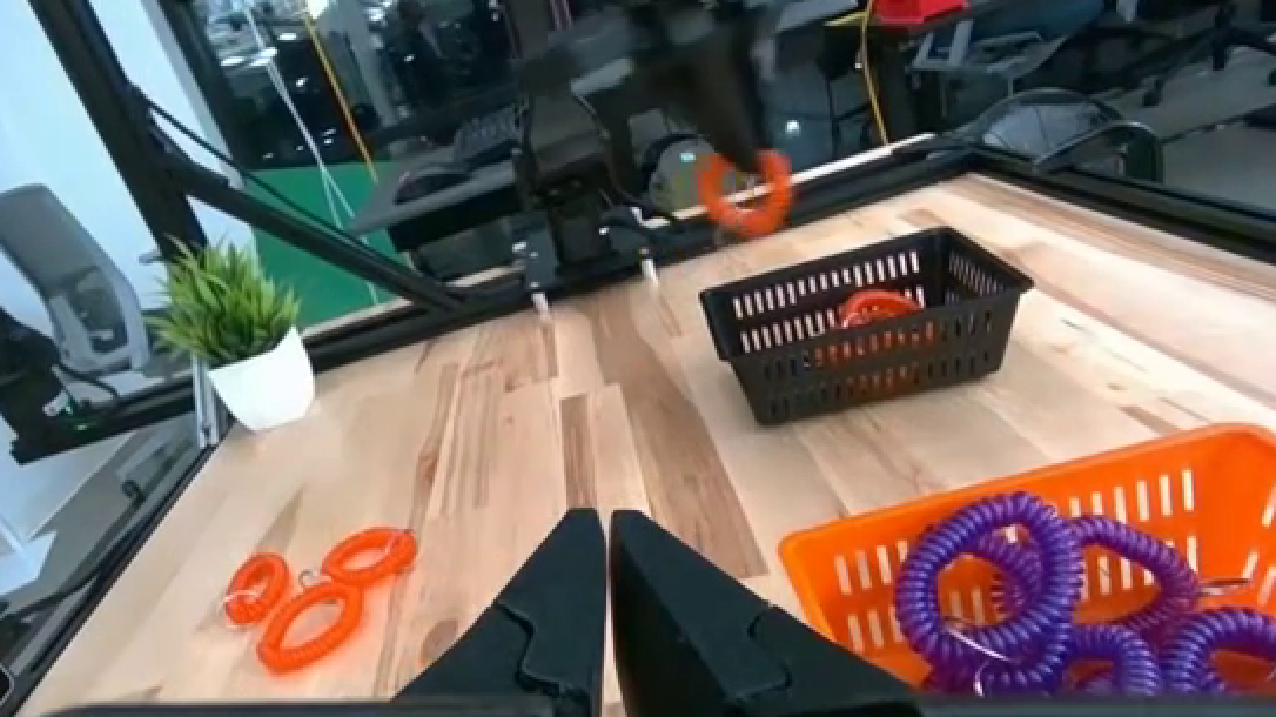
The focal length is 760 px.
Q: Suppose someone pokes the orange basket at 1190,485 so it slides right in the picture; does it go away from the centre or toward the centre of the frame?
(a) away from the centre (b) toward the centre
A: a
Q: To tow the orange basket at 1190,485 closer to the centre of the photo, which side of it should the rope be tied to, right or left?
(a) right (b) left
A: b
